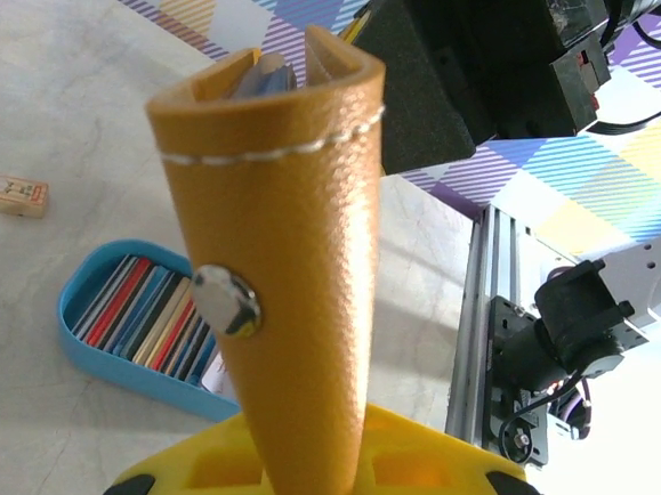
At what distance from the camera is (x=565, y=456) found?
0.465 metres

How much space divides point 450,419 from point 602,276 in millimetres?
189

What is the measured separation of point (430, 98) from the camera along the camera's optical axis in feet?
0.474

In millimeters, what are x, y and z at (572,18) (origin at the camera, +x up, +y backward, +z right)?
(64, -128, 68)

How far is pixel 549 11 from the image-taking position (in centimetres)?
12.6

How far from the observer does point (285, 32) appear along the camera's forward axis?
0.680m

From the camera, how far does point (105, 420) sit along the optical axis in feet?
0.966

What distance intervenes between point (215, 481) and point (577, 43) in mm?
146

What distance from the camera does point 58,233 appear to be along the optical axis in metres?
0.367

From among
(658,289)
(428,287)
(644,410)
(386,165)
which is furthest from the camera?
(644,410)

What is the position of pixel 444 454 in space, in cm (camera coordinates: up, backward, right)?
(-3.1, -6.7, 1.7)

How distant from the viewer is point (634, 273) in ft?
1.266

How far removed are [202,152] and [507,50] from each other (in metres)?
0.133

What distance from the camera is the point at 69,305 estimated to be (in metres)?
0.306

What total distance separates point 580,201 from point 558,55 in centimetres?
65.2

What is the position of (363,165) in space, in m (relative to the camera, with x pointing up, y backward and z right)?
(0.008, -0.045, 0.003)

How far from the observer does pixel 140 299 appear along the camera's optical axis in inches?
13.03

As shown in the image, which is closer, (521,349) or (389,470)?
(389,470)

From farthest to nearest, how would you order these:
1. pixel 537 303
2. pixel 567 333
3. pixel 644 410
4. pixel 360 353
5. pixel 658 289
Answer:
pixel 644 410 → pixel 537 303 → pixel 567 333 → pixel 658 289 → pixel 360 353

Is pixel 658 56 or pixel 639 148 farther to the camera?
pixel 639 148

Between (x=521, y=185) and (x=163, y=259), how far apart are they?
22.51 inches

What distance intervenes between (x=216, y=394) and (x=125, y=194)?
23.1 cm

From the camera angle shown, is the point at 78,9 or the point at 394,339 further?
the point at 78,9
